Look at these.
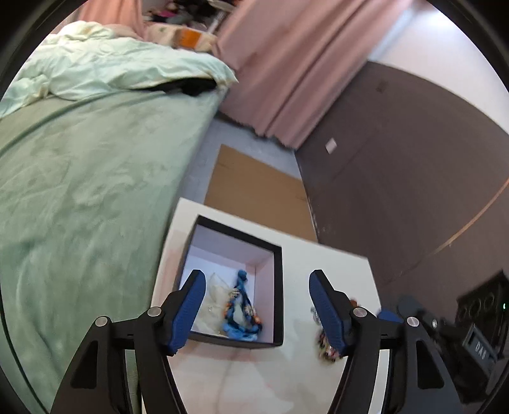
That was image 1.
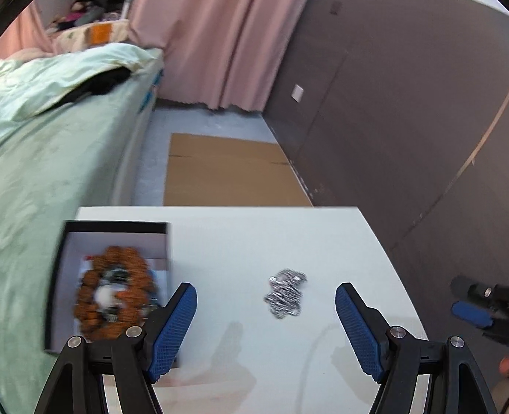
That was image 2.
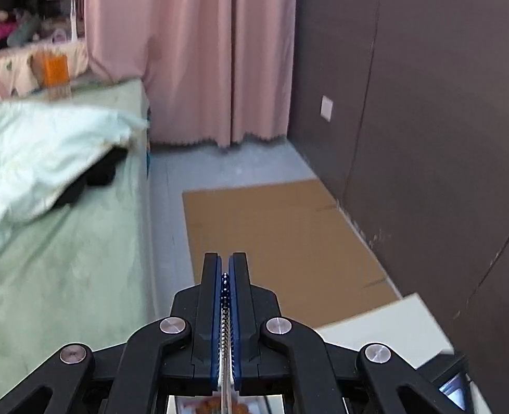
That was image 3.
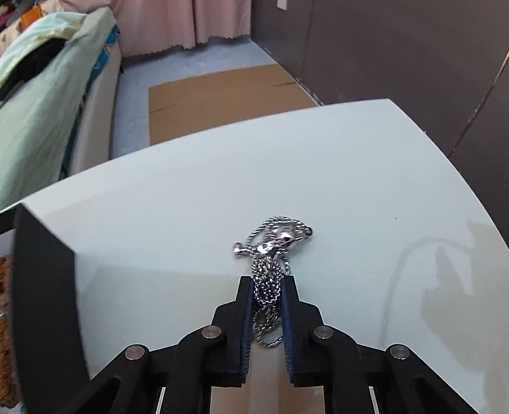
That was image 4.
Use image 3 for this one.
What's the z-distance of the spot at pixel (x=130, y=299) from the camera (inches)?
Approx. 18.8 inches.
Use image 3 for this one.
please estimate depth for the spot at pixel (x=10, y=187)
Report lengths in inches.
Approx. 22.0 inches.
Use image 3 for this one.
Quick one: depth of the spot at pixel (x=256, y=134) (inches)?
Approx. 70.1 inches.
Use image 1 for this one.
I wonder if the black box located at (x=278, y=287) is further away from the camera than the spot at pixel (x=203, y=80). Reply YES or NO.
NO.
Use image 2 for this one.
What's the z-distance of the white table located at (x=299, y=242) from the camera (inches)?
Approx. 11.4 inches.
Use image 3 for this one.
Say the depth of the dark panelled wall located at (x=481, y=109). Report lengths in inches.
Approx. 25.1 inches.
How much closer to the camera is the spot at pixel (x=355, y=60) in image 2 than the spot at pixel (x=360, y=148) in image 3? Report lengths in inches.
17.0 inches.
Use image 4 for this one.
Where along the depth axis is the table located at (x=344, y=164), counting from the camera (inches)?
Approx. 6.9 inches.
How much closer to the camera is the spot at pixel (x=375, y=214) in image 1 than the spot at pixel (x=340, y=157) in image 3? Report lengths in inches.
21.8 inches.
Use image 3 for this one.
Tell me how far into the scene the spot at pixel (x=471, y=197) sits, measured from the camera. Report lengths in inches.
Approx. 28.2 inches.
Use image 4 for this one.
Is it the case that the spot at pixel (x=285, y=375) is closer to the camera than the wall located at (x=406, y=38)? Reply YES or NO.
YES.
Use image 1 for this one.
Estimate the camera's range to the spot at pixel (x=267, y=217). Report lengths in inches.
Approx. 40.9 inches.
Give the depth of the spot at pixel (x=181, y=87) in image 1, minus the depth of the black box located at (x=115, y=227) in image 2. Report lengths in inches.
12.0 inches.
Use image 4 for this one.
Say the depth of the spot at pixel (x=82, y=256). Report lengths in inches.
Approx. 5.2 inches.
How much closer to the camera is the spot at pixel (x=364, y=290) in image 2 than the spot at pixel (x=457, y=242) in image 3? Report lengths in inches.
20.5 inches.
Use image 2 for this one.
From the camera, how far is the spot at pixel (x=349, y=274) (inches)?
Approx. 10.7 inches.
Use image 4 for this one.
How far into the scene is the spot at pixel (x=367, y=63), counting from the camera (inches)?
Approx. 24.4 inches.
